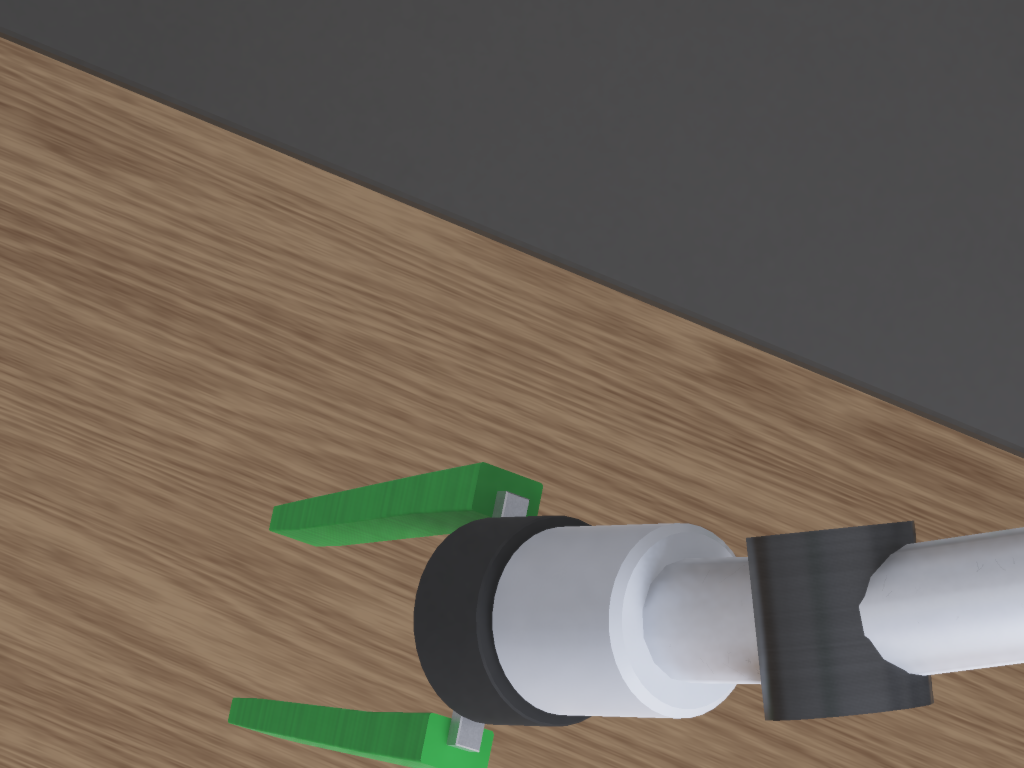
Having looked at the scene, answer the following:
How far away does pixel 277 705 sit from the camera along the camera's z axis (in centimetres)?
135.5

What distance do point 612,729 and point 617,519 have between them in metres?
0.135

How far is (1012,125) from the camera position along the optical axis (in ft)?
5.099

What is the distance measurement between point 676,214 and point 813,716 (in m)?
0.449

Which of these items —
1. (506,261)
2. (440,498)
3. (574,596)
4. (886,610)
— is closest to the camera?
(886,610)

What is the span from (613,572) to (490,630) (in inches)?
2.47

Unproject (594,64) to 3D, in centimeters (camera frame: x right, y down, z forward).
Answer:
(3.4, -13.3, 155.5)

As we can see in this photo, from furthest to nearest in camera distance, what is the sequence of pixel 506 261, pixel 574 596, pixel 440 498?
pixel 506 261 → pixel 440 498 → pixel 574 596

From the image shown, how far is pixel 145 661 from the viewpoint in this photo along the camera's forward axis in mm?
2401

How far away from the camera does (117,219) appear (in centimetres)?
241.5

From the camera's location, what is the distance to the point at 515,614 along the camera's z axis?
48.58 inches

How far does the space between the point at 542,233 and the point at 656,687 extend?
0.383m

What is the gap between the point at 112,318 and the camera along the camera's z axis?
2412 millimetres

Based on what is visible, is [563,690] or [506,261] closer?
[563,690]

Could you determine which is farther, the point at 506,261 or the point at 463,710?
the point at 506,261

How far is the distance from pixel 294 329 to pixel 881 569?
1.302 metres

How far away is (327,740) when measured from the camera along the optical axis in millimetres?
1324

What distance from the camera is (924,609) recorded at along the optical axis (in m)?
1.125

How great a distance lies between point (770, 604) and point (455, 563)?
15.1 cm

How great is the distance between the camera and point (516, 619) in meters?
1.233

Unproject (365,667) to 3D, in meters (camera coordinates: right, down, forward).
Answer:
(-0.094, 0.182, 2.401)

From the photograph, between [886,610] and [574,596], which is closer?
[886,610]

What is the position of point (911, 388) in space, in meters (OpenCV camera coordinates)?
(0.165, 0.002, 1.549)
